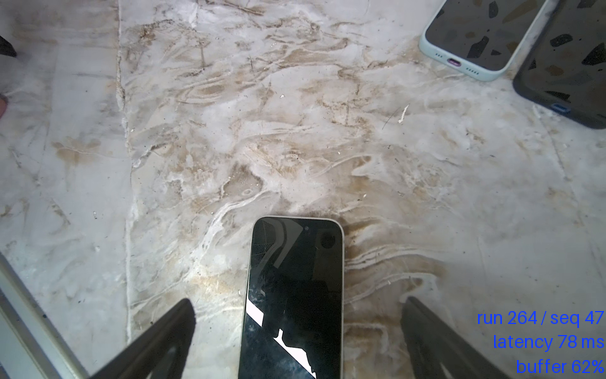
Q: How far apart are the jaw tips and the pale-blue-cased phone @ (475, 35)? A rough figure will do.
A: The pale-blue-cased phone @ (475, 35) sits 0.25 m from the gripper's fingertips.
